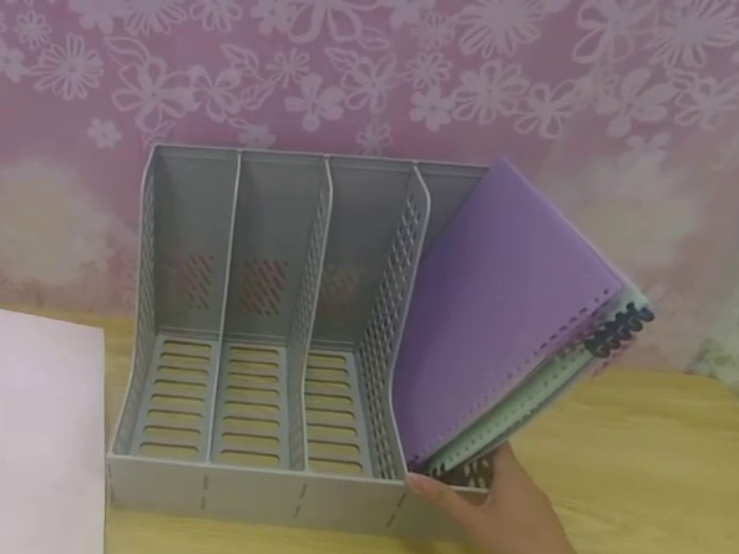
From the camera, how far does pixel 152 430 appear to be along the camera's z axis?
0.56 metres

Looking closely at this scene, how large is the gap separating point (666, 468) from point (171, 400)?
19.76 inches

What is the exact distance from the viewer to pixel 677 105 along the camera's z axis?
627 mm

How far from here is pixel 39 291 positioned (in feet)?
2.22

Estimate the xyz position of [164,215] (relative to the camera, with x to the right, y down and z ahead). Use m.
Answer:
(-0.205, -0.071, 0.589)

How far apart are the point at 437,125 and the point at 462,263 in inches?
5.70

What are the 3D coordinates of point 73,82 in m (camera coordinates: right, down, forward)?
(-0.266, -0.201, 0.511)

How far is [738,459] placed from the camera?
726 mm

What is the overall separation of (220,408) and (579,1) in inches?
19.84

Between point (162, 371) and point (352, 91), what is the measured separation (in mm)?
374

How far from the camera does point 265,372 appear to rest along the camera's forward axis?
673 mm

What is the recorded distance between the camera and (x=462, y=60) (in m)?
0.57

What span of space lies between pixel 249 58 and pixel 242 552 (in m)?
0.47

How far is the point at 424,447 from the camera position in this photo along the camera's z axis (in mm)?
533

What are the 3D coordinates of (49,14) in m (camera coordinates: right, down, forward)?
(-0.266, -0.251, 0.472)

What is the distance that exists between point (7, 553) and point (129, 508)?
124 millimetres

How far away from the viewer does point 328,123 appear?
58.1 centimetres

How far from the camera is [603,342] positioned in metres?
0.44
